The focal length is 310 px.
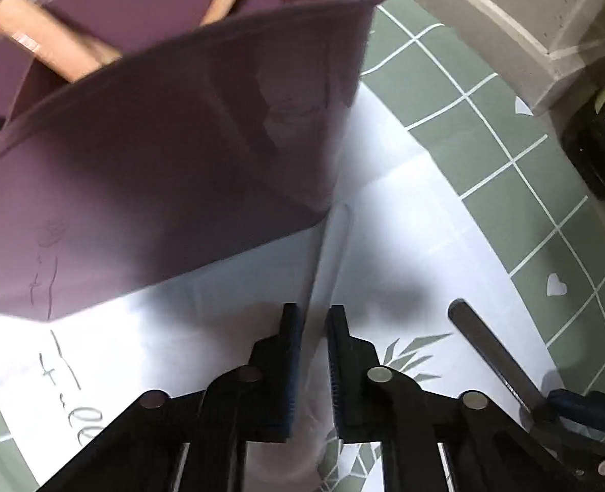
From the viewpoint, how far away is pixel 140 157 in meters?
0.063

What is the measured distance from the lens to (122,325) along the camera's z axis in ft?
0.419

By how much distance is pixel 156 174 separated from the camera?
71 mm

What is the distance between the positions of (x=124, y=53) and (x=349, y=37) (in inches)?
3.83

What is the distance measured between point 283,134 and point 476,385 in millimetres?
134

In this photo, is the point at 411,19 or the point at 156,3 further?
the point at 411,19

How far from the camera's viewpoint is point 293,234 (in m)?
0.141

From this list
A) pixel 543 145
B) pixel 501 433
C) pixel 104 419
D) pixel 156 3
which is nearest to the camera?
pixel 501 433

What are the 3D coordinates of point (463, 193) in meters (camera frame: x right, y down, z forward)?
(0.083, -0.026, 0.146)

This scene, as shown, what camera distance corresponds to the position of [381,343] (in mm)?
128

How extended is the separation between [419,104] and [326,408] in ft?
0.545

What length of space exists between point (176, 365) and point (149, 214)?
74mm

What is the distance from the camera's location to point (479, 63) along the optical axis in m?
0.148

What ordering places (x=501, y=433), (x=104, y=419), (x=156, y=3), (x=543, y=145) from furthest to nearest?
(x=543, y=145), (x=104, y=419), (x=156, y=3), (x=501, y=433)

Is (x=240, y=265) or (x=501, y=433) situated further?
(x=240, y=265)

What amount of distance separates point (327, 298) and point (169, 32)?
0.426 ft

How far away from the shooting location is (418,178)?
0.149m

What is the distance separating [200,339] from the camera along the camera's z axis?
0.128 meters

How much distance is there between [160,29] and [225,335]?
13.0 cm

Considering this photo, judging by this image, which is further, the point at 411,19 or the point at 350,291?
the point at 411,19

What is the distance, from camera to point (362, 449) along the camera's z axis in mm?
114

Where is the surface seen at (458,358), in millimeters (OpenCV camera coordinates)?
(71, 52, 124)

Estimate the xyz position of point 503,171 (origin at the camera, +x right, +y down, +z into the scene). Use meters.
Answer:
(0.114, -0.041, 0.148)
